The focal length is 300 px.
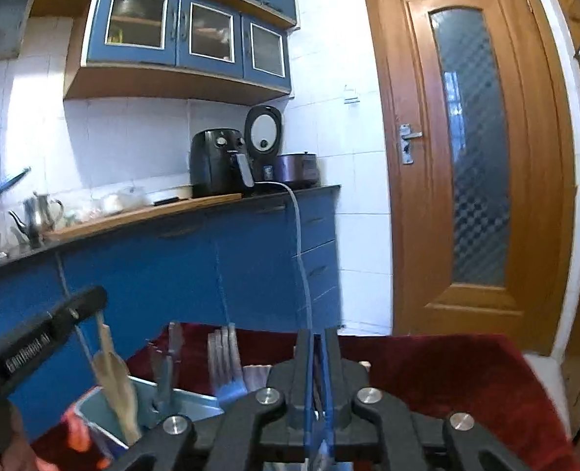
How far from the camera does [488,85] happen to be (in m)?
0.938

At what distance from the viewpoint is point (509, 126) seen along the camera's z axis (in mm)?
924

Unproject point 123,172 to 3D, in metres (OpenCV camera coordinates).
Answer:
(-0.705, -0.275, 1.111)

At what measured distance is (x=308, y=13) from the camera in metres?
1.342

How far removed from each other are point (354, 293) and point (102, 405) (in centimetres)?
146.7

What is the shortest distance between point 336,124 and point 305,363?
1.460 meters

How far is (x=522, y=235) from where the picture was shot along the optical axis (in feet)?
3.207

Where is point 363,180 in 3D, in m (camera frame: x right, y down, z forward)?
(0.349, -0.268, 1.392)

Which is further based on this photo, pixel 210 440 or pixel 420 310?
pixel 420 310

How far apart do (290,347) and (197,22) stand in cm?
126.4

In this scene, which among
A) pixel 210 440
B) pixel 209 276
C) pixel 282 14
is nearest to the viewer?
pixel 210 440

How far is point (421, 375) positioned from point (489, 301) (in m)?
1.091

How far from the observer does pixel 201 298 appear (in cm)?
86.9

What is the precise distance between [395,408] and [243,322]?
99.5 cm

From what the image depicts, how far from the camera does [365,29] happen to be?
1192 millimetres

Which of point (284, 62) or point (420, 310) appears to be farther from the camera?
point (284, 62)

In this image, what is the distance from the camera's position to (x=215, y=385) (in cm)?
17.0

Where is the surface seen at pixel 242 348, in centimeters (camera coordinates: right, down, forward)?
(-7.3, 16.7, 42.0)

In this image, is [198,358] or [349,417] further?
[198,358]

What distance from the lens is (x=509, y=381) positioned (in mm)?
243

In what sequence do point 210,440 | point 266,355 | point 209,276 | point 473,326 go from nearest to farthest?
point 210,440
point 266,355
point 209,276
point 473,326

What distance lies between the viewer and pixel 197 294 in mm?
855

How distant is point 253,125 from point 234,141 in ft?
0.928
